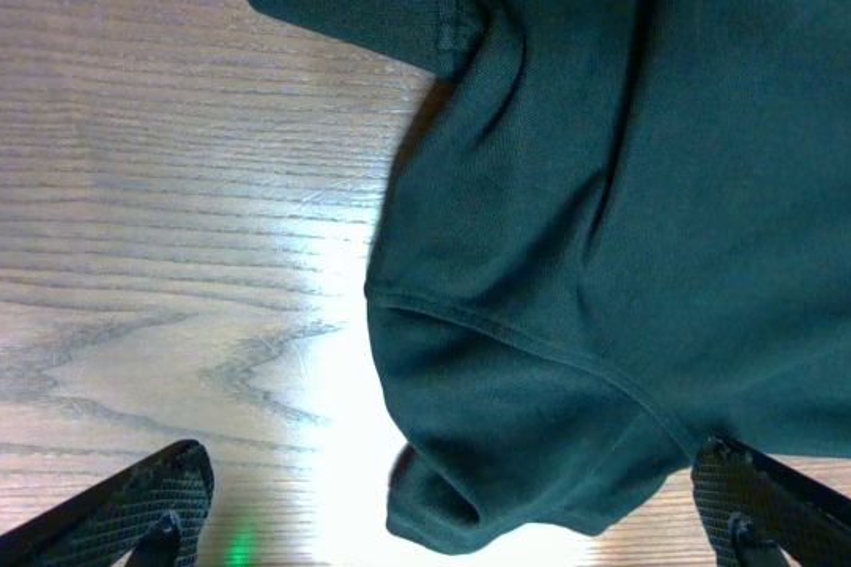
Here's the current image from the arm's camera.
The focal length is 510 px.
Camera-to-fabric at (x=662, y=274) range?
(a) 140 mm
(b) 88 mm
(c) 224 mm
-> c
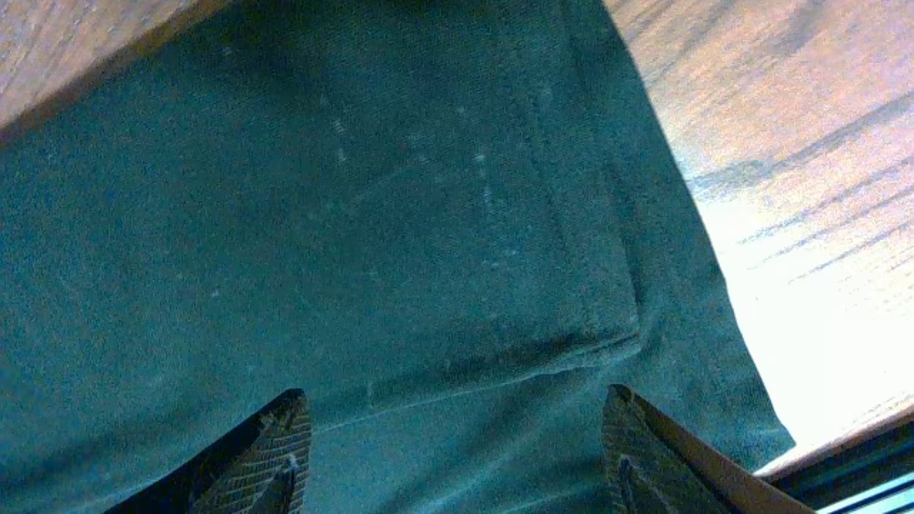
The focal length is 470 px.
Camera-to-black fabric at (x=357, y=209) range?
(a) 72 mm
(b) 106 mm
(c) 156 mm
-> c
